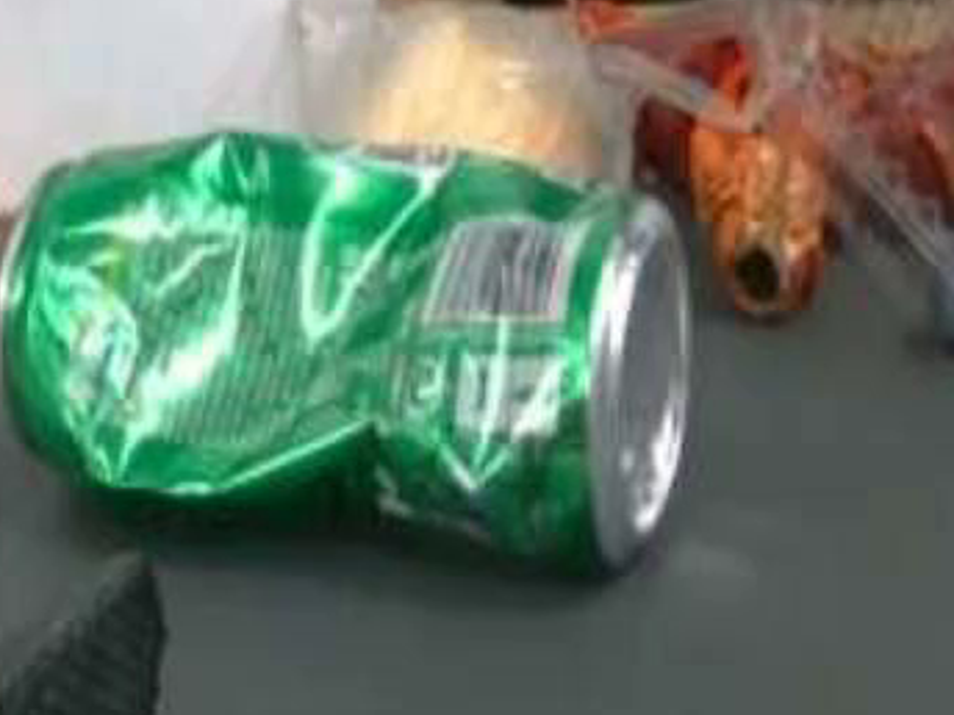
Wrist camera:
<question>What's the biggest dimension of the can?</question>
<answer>approximately 14.5cm</answer>
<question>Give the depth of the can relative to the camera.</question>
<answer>approximately 27.6cm</answer>
